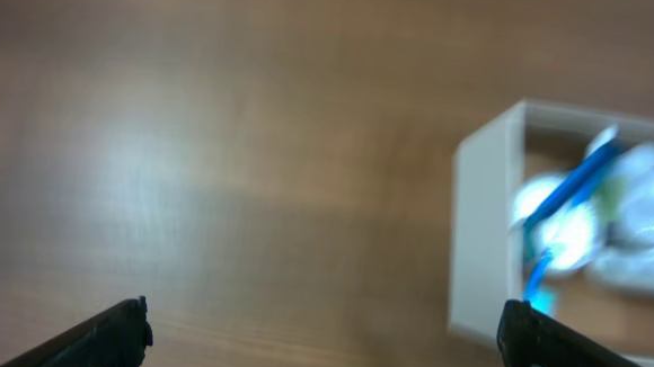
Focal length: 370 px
Input: Point 87,25 — depth? (in mm) Answer in JSON.
Output: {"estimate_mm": 378}
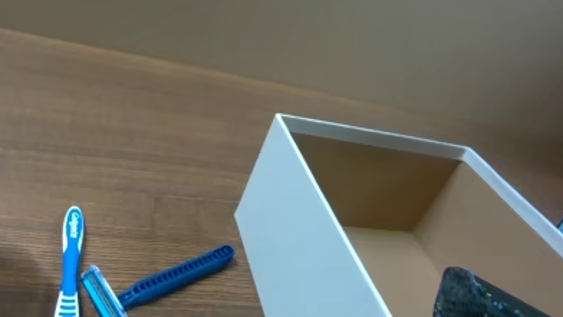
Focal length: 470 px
Input: Point 500,112 — depth? (in mm) Answer in JSON.
Output: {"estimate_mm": 826}
